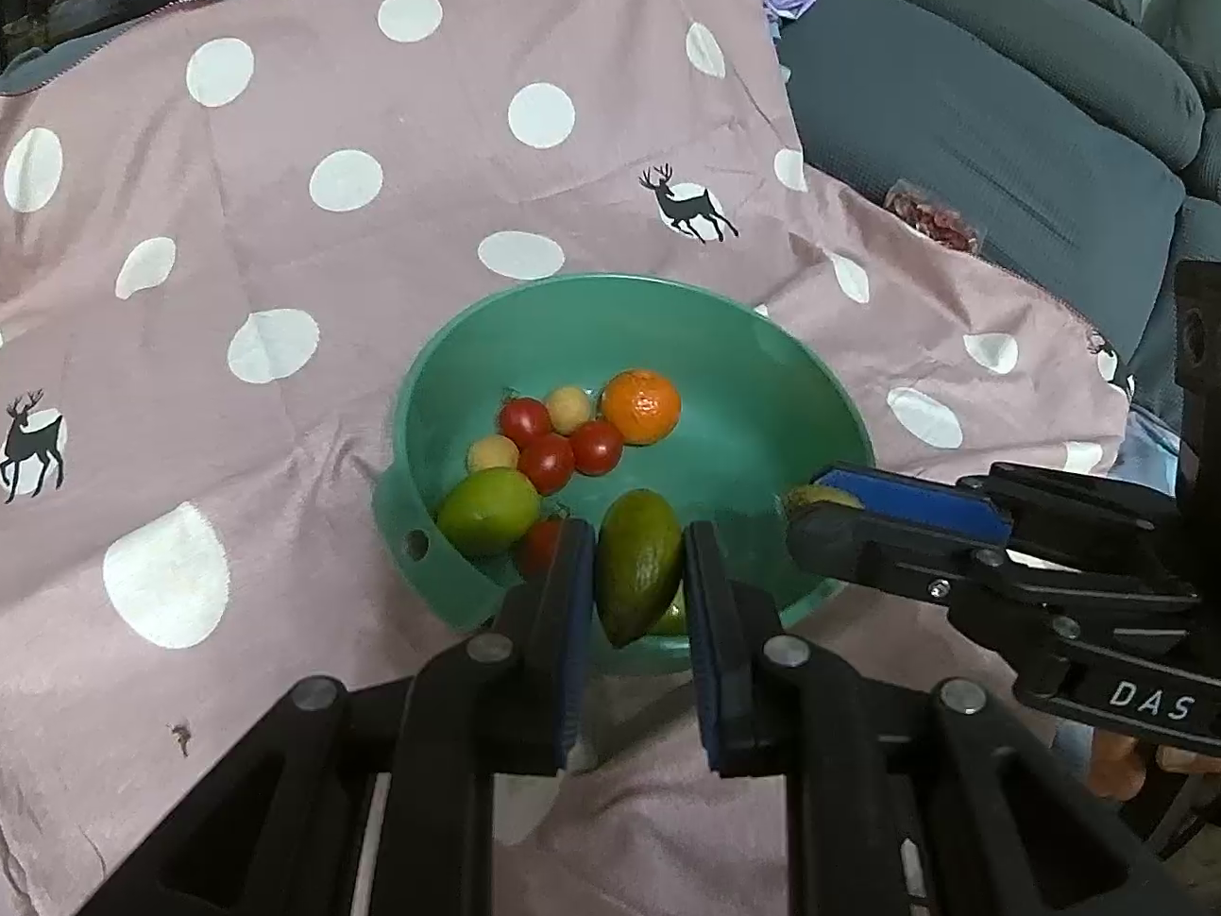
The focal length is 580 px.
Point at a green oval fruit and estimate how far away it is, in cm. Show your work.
Pixel: (488, 511)
Opposite edges: (460, 482), (518, 540)
Span in the image = sqrt((518 - 460)^2 + (540 - 482)^2) = 82 px
True span: about 3.6 cm
Depth = focal length * true span / span in the image = 580 * 3.6 / 82 = 25.5 cm
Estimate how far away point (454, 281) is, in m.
0.401
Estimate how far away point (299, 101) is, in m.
0.414
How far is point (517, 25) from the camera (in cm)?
50.2
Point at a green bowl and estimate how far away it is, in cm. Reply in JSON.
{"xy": [766, 413], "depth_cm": 31.6}
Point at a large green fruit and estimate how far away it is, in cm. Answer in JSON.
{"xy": [640, 550], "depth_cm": 11.2}
